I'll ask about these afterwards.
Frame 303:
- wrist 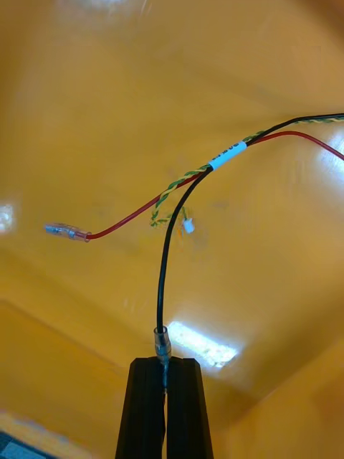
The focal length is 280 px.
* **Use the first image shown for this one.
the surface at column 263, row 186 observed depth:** 17 cm
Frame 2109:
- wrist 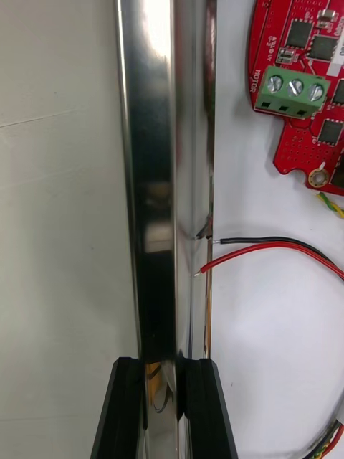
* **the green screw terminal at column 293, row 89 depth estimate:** 7 cm
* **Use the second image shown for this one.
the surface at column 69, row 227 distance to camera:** 10 cm
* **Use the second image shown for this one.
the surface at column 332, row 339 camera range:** 12 cm
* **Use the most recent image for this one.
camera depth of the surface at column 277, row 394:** 13 cm
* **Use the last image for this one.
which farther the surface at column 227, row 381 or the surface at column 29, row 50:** the surface at column 227, row 381
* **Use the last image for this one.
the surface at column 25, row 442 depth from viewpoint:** 15 cm
